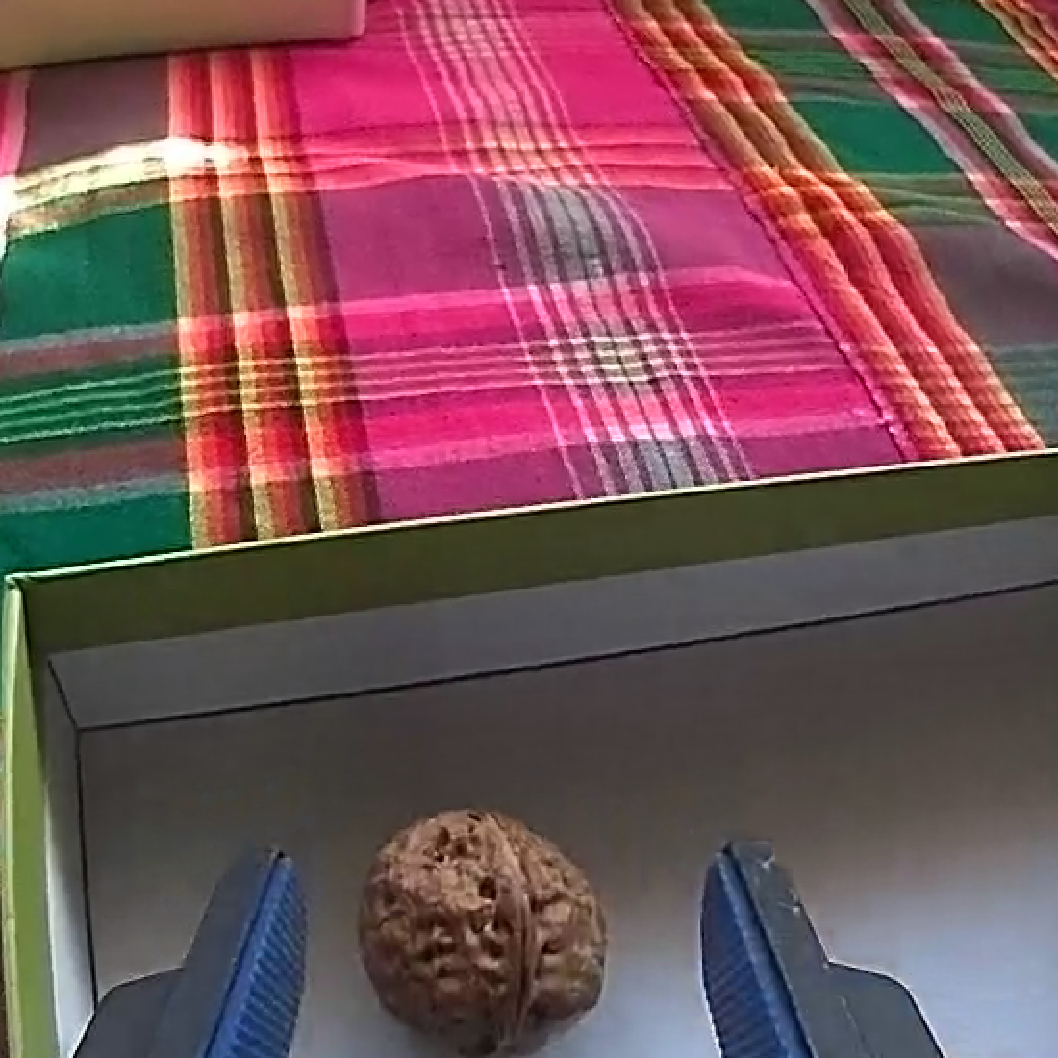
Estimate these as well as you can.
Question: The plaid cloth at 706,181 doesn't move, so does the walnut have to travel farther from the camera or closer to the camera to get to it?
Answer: farther

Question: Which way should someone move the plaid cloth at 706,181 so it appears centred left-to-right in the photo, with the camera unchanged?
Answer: left

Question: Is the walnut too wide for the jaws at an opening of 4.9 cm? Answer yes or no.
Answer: No

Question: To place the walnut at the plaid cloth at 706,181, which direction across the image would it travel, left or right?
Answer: right

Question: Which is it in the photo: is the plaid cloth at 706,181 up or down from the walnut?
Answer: up

